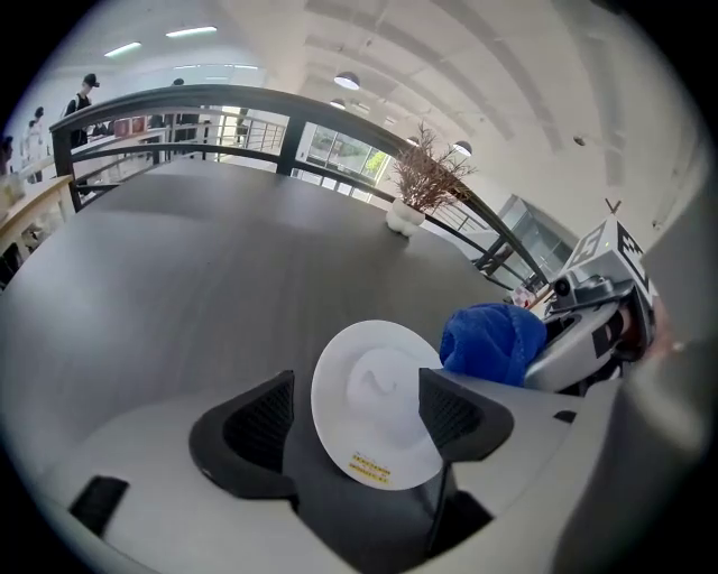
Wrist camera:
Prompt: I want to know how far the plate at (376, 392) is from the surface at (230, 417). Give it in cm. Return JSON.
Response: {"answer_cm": 14.1}

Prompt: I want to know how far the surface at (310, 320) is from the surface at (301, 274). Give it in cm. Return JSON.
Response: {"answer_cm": 7.1}

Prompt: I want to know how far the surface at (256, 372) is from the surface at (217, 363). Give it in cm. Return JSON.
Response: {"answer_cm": 3.6}

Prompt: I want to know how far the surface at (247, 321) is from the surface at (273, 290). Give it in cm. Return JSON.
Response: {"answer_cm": 4.7}

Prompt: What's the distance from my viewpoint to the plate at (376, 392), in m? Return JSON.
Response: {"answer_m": 0.152}

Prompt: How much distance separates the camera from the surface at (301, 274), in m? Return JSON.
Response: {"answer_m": 0.221}

